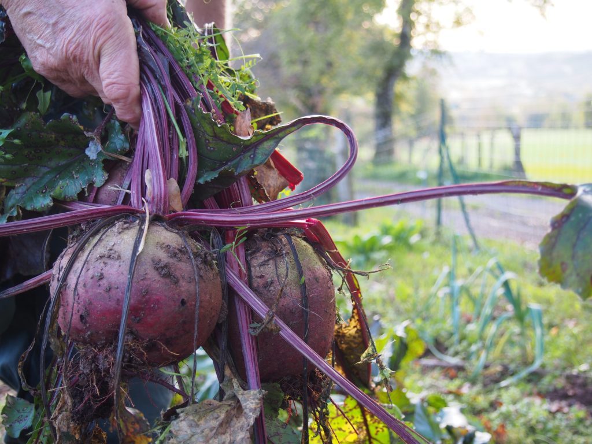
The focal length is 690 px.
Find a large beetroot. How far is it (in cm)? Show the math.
Location: (148, 292)
Endpoints: (52, 281), (221, 302)
Span in the image = √((221 − 52)² + (302 − 281)²) = 170 px
Actual span ≈ 12.0 cm
Distance from the camera = focal length × actual span / span in the image = 690 × 12.0 / 170 = 48.7 cm
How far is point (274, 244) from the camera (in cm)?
52.7
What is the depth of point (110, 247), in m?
0.49
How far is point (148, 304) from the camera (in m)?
0.48
